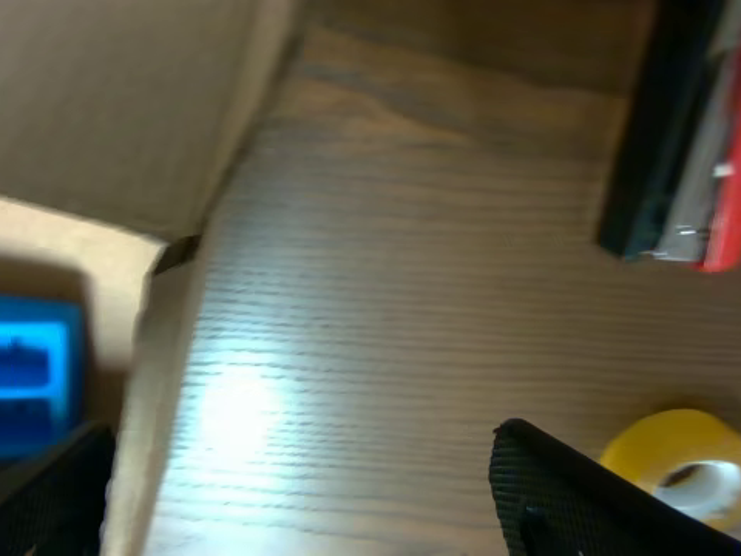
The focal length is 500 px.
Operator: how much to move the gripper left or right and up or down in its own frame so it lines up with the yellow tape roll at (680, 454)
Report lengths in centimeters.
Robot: It's 15.1 cm right and 7.6 cm down.
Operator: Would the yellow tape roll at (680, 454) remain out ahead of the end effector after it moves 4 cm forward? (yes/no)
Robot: Yes
